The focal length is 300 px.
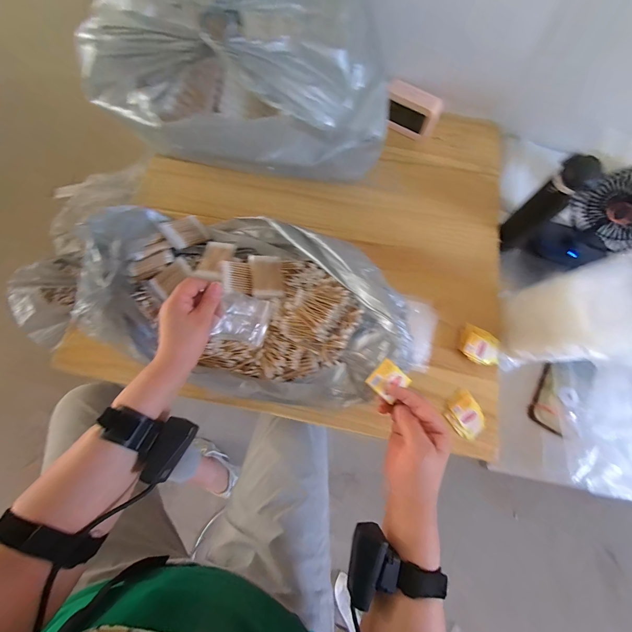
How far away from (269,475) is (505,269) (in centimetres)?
69.0

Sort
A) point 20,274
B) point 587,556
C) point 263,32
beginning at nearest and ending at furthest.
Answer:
1. point 263,32
2. point 20,274
3. point 587,556

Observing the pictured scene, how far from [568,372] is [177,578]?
0.739 metres

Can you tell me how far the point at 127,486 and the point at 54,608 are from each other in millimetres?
103

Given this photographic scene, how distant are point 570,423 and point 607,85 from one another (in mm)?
1938

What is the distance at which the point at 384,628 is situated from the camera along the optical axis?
303 millimetres

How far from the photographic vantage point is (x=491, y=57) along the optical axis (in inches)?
23.62

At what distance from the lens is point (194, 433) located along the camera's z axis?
350 mm

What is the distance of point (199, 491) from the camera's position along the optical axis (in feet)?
2.993

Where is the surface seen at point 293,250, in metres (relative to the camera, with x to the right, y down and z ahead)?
(-0.042, -0.120, 0.545)

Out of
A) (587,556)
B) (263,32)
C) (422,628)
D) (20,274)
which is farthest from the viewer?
(587,556)

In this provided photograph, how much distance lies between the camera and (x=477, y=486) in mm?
1058

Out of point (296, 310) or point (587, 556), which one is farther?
point (587, 556)

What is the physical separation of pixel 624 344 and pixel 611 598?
1069 millimetres

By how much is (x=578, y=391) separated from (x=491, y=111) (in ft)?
2.059

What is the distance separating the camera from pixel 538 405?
56.5 cm

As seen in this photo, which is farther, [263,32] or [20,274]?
[20,274]

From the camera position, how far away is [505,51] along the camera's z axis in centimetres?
59.2

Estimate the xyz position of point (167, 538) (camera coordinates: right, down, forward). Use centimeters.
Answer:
(-24.7, 37.2, 49.5)

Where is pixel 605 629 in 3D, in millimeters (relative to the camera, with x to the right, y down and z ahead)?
(857, 926, 878)

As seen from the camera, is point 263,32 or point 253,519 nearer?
point 253,519

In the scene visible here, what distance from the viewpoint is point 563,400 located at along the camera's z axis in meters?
0.559

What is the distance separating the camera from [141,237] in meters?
0.520
